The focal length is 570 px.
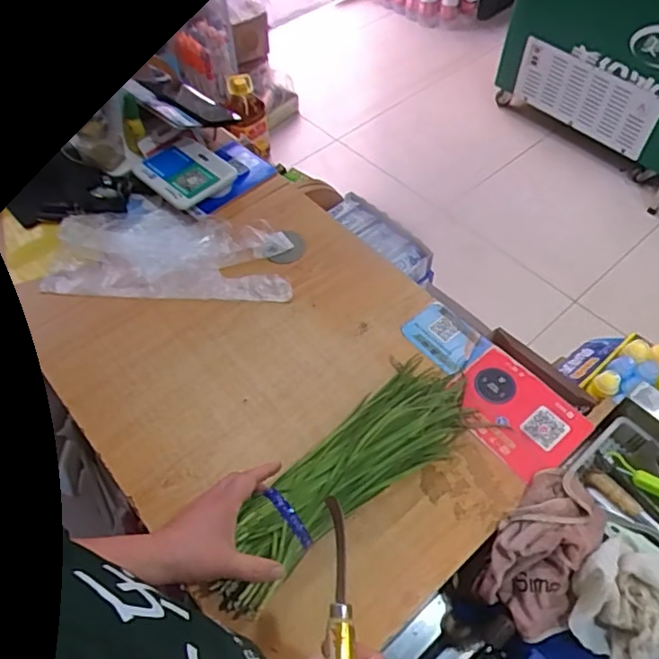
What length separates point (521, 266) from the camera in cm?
209.9

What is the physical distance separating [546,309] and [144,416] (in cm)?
155.1

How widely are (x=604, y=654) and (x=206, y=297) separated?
64.5cm

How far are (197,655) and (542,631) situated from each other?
0.42 m

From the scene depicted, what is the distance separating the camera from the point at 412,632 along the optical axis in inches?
26.26

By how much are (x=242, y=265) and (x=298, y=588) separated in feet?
1.49

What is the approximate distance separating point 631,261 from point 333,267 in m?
1.55

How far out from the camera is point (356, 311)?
795 mm

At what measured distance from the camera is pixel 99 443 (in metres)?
0.69

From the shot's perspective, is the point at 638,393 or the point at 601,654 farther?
the point at 638,393

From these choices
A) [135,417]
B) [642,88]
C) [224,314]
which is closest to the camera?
[135,417]

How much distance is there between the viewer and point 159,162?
92.0 centimetres

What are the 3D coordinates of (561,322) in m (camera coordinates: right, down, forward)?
(0.765, -0.022, 1.870)

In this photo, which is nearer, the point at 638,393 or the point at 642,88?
the point at 638,393

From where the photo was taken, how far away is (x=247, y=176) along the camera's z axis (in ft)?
3.16

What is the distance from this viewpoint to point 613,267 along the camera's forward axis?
6.499 ft

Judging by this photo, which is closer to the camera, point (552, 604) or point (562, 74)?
point (552, 604)

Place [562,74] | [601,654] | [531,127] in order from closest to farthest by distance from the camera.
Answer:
[601,654] → [562,74] → [531,127]

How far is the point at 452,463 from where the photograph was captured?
0.67 m

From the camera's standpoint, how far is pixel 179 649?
0.33m

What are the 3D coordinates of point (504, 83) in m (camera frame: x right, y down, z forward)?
(0.780, -1.101, 2.534)

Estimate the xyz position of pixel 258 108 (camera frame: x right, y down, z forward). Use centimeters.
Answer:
(-27.2, -84.4, 216.2)

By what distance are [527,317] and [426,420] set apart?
137.0 cm
